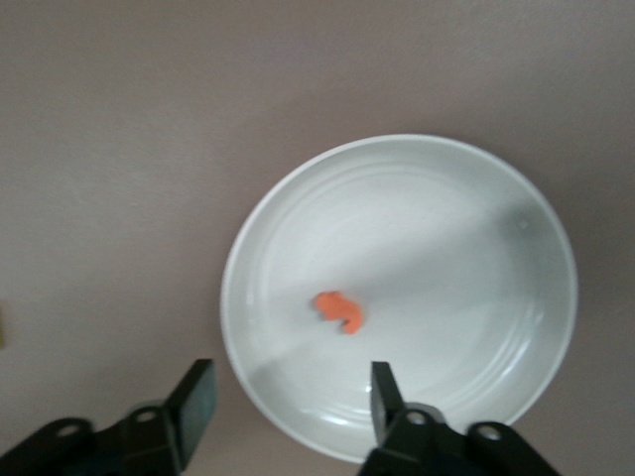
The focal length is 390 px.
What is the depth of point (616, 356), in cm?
24.6
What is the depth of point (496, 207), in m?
0.216
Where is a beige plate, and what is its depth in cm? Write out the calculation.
Location: (477, 198)
Endpoints: (224, 337), (570, 247)
Size in the image = √((570 − 224)² + (337 − 247)²) = 358 px
True size ≈ 19.7 cm
Distance = focal length × true size / size in the image = 390 × 19.7 / 358 = 21.5 cm
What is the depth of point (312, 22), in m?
0.209
